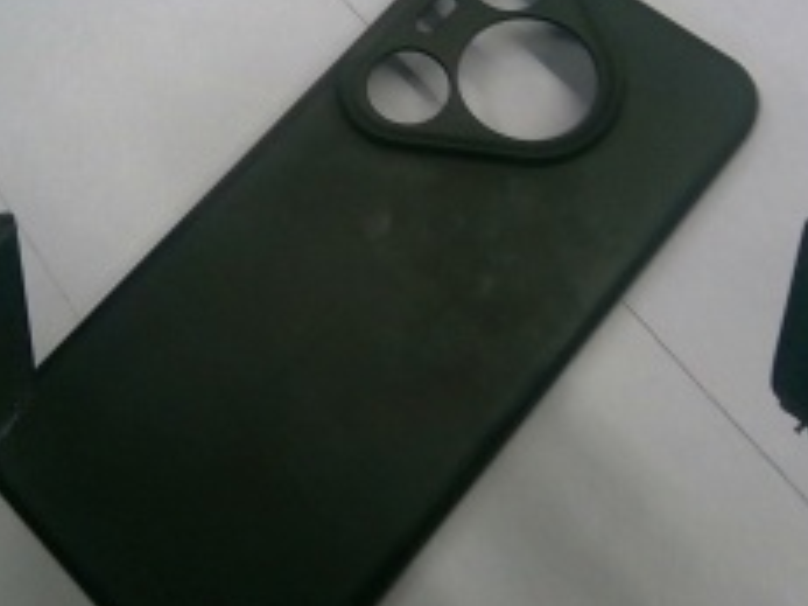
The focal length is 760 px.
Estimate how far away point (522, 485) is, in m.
0.145
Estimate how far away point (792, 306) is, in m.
0.090
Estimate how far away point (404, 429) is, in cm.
14.0
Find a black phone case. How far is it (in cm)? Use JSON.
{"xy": [281, 404], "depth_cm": 14.3}
